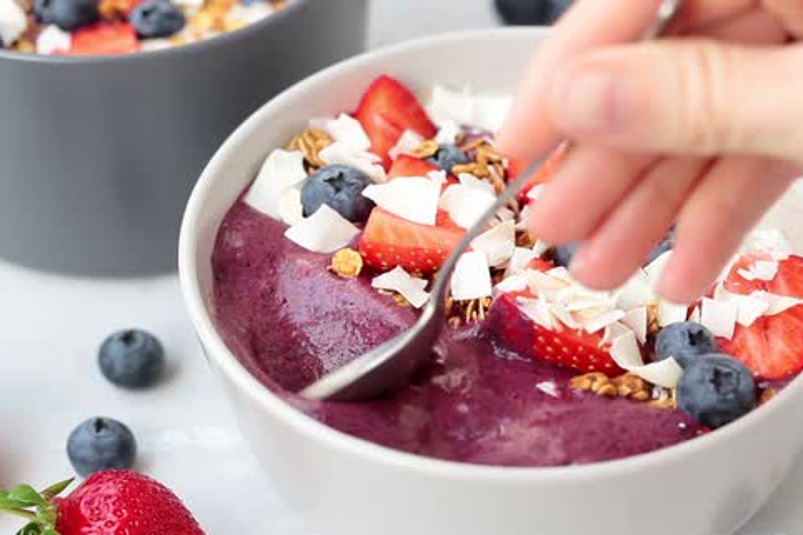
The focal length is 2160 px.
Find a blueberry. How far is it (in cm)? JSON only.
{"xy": [717, 390], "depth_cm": 46.9}
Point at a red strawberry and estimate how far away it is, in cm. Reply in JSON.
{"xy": [548, 339], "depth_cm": 48.6}
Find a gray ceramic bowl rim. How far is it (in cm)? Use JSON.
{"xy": [438, 464], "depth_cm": 45.1}
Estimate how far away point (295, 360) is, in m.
0.497
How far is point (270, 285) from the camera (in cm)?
51.3
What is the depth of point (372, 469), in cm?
45.7
